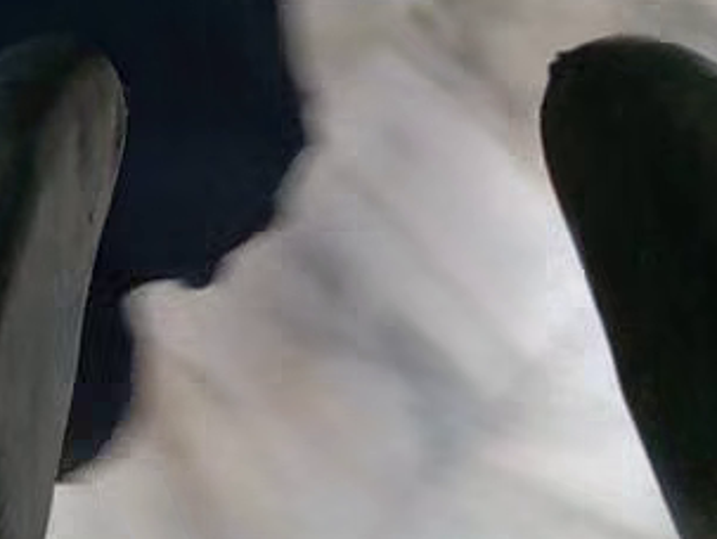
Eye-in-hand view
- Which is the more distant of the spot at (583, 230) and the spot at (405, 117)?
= spot at (405, 117)
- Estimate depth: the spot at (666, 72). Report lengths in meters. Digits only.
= 0.086
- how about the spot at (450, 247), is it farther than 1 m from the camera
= no
